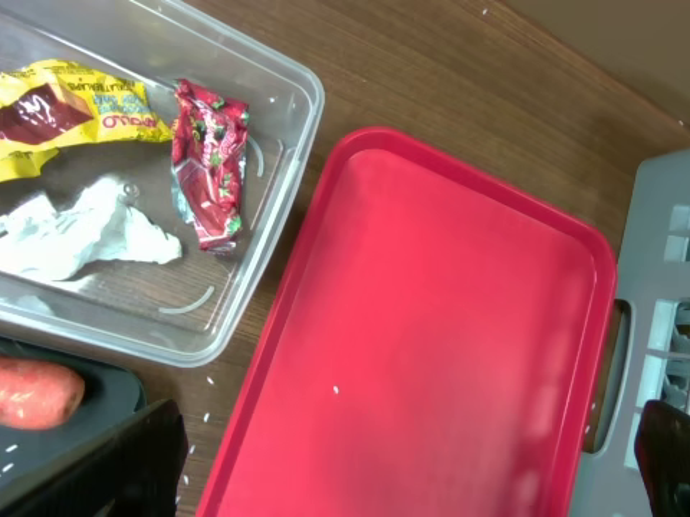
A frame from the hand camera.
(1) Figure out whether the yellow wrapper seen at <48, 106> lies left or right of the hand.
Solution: left
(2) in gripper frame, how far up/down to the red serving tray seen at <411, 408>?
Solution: You'd move 204 mm down.
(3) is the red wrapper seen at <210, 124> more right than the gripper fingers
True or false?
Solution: False
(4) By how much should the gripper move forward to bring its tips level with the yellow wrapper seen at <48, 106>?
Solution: It's 208 mm.
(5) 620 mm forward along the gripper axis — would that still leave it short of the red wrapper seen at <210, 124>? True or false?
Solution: False
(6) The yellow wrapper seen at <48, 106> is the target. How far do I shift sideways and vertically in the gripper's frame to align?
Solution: Go 212 mm left and 34 mm up.
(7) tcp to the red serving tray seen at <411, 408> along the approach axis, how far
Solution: Estimated 217 mm.
